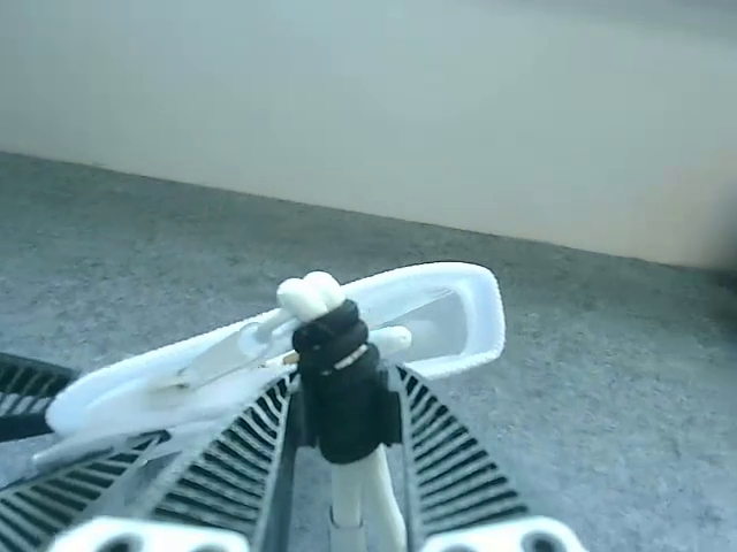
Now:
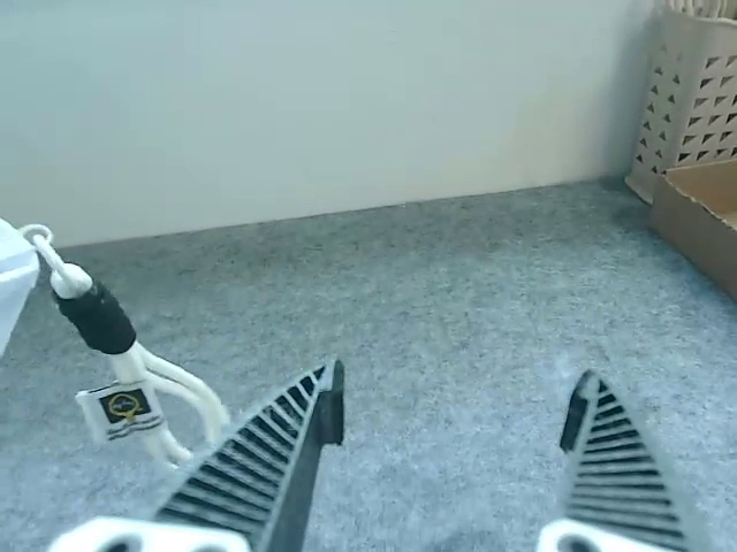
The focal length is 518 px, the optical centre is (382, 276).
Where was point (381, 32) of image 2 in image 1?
[544, 74]
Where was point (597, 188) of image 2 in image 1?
[706, 279]
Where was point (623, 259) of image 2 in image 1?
[718, 359]
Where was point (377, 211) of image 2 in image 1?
[480, 236]
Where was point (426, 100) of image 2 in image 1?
[564, 148]
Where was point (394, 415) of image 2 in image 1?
hidden
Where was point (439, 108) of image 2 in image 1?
[574, 158]
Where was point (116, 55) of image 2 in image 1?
[297, 32]
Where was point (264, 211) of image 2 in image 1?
[376, 206]
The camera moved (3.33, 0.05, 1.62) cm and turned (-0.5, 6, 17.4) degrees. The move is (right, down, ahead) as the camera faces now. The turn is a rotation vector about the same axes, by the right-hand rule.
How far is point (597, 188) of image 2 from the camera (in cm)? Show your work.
In image 1: (706, 279)
Lens distortion: small
With the camera's turn undone = (706, 279) rotated by (0.5, -6, -17.4) degrees = (622, 191)
Parallax in x = 622 − 597 = 25 px
Pixels from centre = 622 − 382 = 240 px
Depth = (focal length × move right − pixels from centre × move ahead) ÷ parallax = (518 × 3.33 − 240 × 1.62) ÷ 25 = (1724.94 − 388.8) ÷ 25 = 1336.14 ÷ 25 = 53.4 cm
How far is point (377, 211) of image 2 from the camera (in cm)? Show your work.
In image 1: (480, 236)
Lens distortion: small
With the camera's turn undone = (480, 236) rotated by (0.5, -6, -17.4) degrees = (409, 213)
Parallax in x = 409 − 377 = 32 px
Pixels from centre = 409 − 382 = 27 px
Depth = (focal length × move right − pixels from centre × move ahead) ÷ parallax = (518 × 3.33 − 27 × 1.62) ÷ 32 = (1724.94 − 43.74) ÷ 32 = 1681.2 ÷ 32 = 52.5 cm
